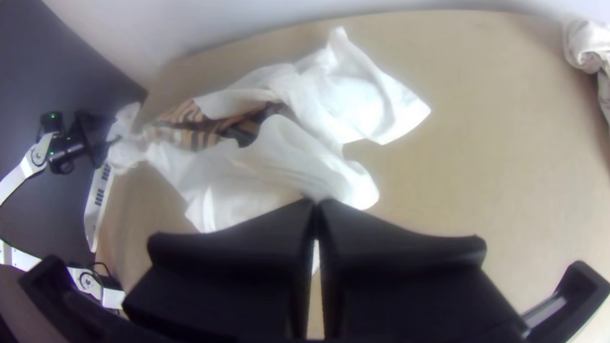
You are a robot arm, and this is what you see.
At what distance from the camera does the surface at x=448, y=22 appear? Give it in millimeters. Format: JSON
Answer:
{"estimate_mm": 255}
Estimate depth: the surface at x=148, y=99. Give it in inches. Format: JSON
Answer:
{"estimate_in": 25.8}
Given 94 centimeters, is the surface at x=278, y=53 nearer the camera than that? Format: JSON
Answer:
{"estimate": true}
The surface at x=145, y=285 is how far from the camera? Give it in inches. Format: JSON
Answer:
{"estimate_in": 1.4}
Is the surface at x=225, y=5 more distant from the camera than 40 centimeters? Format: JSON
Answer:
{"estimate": true}
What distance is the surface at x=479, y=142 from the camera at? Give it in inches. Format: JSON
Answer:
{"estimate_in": 7.9}
